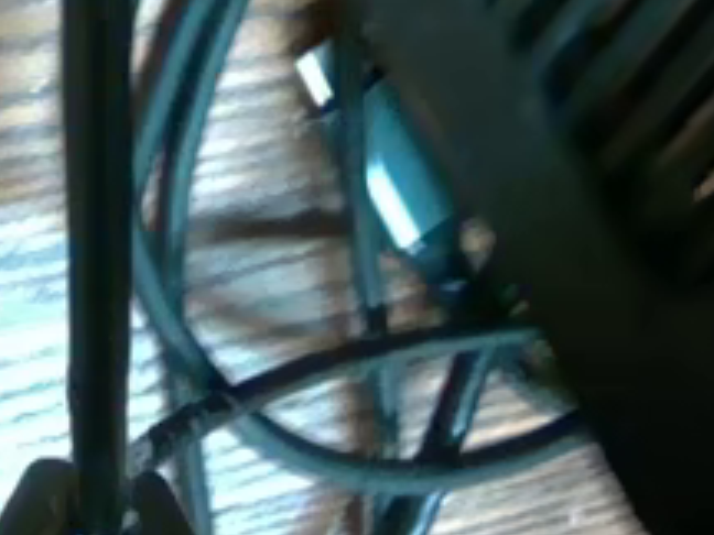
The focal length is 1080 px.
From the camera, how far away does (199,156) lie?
0.415ft

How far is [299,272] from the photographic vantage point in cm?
13.8

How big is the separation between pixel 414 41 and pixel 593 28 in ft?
0.05

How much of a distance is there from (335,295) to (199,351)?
0.065 feet

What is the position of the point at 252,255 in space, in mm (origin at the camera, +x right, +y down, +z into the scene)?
(-13, -1, 134)

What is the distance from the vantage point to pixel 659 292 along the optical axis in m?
0.08

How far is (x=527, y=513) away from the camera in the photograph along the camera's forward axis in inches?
6.60

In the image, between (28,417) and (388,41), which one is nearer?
(388,41)

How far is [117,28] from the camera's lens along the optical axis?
0.364ft

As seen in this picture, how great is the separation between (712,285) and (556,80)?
0.78 inches

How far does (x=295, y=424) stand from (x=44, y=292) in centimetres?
3.9

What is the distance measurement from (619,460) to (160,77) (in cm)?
6.4

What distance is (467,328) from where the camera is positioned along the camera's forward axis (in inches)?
5.71

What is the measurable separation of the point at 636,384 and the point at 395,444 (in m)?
0.07

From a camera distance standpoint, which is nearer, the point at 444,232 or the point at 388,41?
the point at 388,41

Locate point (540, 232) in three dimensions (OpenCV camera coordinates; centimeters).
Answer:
(1.4, -0.3, 8.8)

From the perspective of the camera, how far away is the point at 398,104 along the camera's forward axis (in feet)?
0.43

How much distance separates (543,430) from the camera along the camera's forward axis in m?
0.16

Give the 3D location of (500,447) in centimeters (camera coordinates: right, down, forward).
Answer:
(1.8, 2.4, 15.5)

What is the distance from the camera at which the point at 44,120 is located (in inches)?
4.60
